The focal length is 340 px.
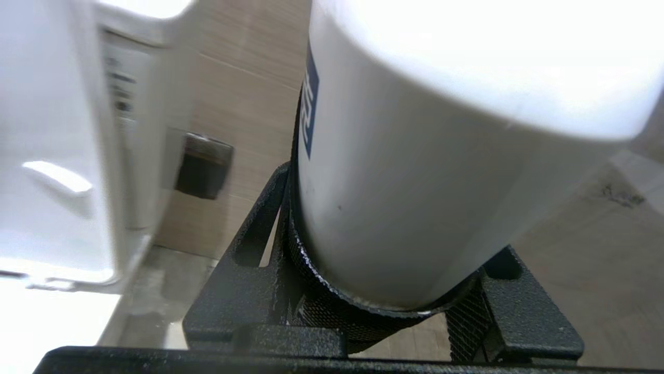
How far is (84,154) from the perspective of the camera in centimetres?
28.2

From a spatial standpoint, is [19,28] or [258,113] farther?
[258,113]

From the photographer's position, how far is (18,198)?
12.25 inches

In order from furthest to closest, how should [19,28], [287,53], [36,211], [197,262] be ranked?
[197,262] → [287,53] → [36,211] → [19,28]

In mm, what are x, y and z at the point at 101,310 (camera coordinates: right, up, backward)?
(-277, -151, -392)

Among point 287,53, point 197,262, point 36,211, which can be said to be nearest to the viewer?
point 36,211

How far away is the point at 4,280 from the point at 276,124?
0.421 meters

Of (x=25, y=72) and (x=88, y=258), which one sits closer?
(x=25, y=72)

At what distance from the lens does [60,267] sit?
37.0cm

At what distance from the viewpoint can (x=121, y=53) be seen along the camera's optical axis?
0.759 ft

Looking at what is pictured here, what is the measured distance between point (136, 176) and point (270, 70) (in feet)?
1.001

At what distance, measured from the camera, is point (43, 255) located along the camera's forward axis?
1.176 ft

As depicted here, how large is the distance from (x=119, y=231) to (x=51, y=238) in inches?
2.80

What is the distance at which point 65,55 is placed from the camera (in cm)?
22.5

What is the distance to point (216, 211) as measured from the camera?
0.730m

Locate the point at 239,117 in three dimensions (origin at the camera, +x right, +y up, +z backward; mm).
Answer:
(-165, 121, -590)

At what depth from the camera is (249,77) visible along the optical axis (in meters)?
0.545

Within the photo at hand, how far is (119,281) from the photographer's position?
0.391 m

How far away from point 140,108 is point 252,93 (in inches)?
12.28

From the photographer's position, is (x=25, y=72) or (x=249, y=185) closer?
(x=25, y=72)

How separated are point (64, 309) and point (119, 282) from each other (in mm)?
63

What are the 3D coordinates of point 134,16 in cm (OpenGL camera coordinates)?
(-13.4, 11.3, -22.2)
